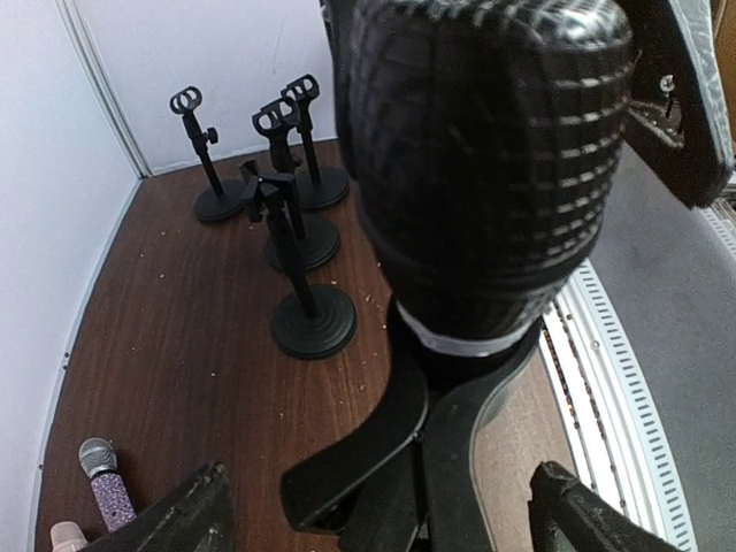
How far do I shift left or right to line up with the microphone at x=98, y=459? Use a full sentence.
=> Measured sideways from the fingers, the position of the microphone at x=98, y=459 is 0.336 metres to the left.
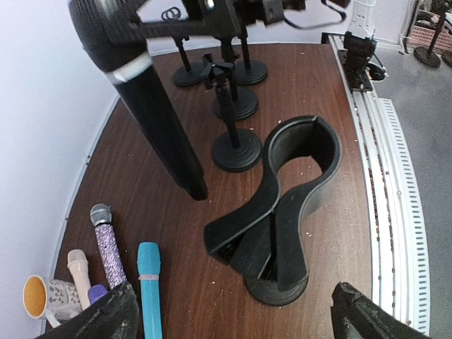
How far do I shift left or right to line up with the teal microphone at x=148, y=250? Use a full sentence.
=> Measured sideways from the fingers, the position of the teal microphone at x=148, y=250 is 0.158 metres to the left.
